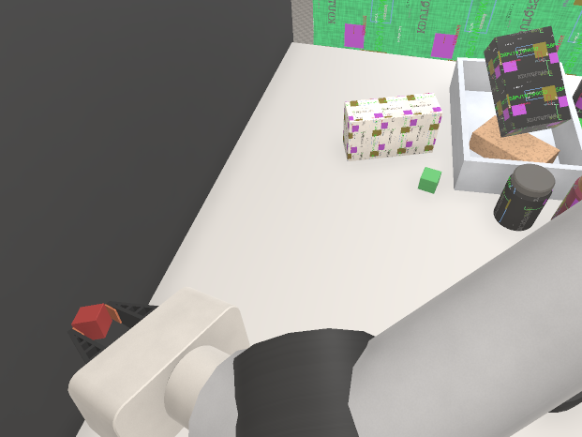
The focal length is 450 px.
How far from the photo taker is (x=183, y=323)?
1.085 ft

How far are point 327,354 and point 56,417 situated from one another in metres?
0.46

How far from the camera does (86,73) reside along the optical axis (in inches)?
18.72

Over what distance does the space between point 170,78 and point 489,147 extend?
0.57 m

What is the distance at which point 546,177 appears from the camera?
68.0cm

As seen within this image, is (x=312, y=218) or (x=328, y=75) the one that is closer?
(x=312, y=218)

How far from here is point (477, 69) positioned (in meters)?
0.93

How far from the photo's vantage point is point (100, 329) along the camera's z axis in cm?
38.7

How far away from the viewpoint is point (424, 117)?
79.5 cm

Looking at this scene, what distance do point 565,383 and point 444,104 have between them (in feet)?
2.71

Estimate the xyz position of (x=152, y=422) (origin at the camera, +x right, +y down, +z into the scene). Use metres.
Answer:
(-0.092, 0.135, 0.297)

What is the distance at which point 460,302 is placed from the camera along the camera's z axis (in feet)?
0.77

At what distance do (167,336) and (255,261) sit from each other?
42.0cm

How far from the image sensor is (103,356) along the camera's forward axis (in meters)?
0.32

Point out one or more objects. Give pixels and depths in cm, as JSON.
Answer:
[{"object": "box", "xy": [391, 127], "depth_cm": 80.6}, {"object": "cube", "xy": [93, 321], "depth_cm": 38.2}]

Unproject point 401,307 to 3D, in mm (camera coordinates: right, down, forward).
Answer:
(166, 133, 675)

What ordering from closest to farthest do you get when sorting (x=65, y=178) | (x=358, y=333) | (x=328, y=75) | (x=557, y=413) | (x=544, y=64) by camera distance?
(x=358, y=333) → (x=65, y=178) → (x=557, y=413) → (x=544, y=64) → (x=328, y=75)

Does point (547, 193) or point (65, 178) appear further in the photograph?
point (547, 193)
